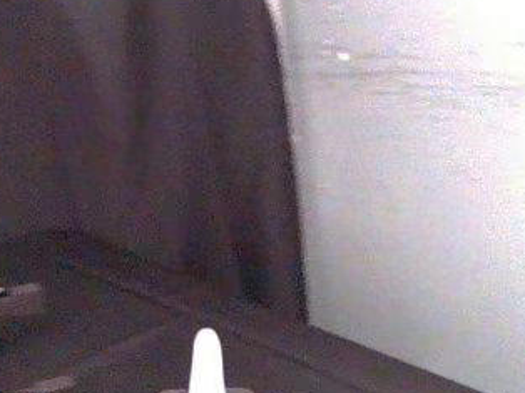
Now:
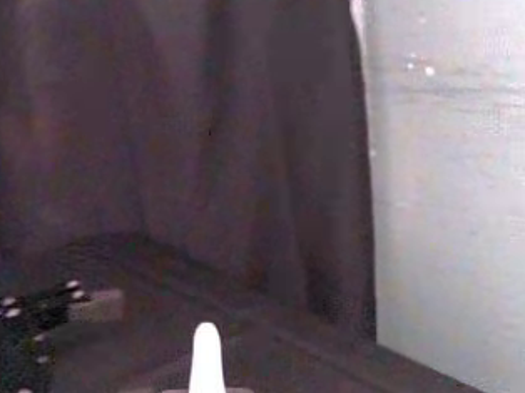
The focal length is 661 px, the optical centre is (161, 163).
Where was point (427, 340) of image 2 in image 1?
[355, 315]
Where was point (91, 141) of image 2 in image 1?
[17, 138]
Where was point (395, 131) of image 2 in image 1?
[315, 115]
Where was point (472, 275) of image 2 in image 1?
[393, 250]
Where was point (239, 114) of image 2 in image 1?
[165, 105]
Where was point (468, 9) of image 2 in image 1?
out of view
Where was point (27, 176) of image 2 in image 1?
out of view
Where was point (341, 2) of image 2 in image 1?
out of view
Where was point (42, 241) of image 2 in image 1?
out of view
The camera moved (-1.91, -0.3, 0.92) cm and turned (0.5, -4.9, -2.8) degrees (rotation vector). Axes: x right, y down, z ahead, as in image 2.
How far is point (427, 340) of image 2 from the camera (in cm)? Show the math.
Match in image 1: (355, 315)
Lens distortion: small
Corrected for the turn = (355, 315) rotated by (-0.5, 4.9, 2.8) degrees = (410, 337)
Parallax in x = 410 − 427 = -17 px
Pixels from centre = 410 − 161 = 249 px
Depth = (focal length × move right − pixels from centre × move ahead) ÷ parallax = (661 × (-1.91) − 249 × 0.92) ÷ (-17) = (-1262.51 − 229.08) ÷ (-17) = -1491.59 ÷ (-17) = 87.7 cm
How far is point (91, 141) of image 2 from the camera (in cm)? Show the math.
Match in image 1: (17, 138)
Lens distortion: small
Corrected for the turn = (17, 138) rotated by (-0.5, 4.9, 2.8) degrees = (77, 139)
Parallax in x = 77 − 91 = -14 px
Pixels from centre = 77 − 161 = -84 px
Depth = (focal length × move right − pixels from centre × move ahead) ÷ parallax = (661 × (-1.91) − (-84) × 0.92) ÷ (-14) = (-1262.51 − (-77.28)) ÷ (-14) = -1185.23 ÷ (-14) = 84.7 cm
